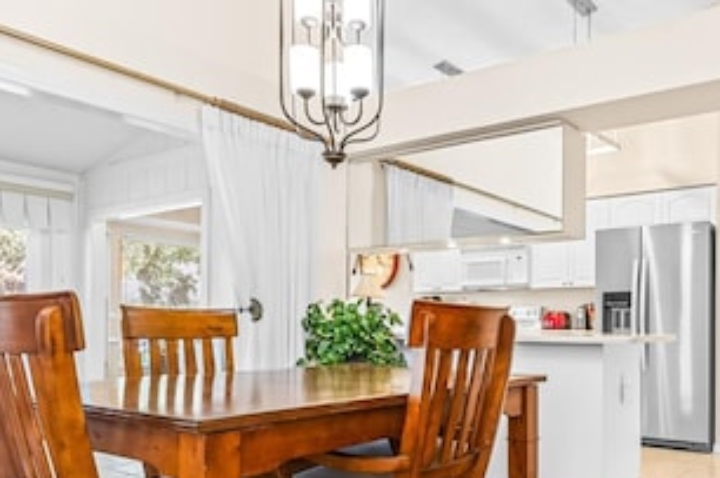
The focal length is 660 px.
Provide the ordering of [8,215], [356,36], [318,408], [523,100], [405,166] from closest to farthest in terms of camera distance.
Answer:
[318,408] < [356,36] < [523,100] < [405,166] < [8,215]

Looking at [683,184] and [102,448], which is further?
[683,184]

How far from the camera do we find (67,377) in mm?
1345

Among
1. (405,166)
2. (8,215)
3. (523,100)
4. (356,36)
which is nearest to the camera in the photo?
(356,36)

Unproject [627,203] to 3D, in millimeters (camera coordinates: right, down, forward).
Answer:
(2262, -289, 5412)

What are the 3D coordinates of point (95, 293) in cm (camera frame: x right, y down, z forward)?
(-234, 54, 635)

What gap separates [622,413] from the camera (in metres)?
3.57

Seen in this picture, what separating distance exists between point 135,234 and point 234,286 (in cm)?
290

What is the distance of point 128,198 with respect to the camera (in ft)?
20.0

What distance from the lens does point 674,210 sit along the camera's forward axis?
5.12m

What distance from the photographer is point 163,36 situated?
3.76 m

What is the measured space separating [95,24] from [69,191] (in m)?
3.54

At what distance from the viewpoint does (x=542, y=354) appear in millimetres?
3657

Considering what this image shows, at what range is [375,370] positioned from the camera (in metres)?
2.66

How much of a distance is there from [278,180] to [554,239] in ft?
5.58

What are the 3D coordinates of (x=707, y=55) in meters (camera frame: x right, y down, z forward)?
(1.66, -0.86, 3.09)

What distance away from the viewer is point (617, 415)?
351 centimetres

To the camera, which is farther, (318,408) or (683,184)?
(683,184)

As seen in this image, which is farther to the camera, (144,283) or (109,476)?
(144,283)

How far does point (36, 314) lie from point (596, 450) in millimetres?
2862

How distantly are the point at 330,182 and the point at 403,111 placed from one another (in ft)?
2.32

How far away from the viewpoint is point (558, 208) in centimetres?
380

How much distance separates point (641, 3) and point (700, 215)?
64.3 inches
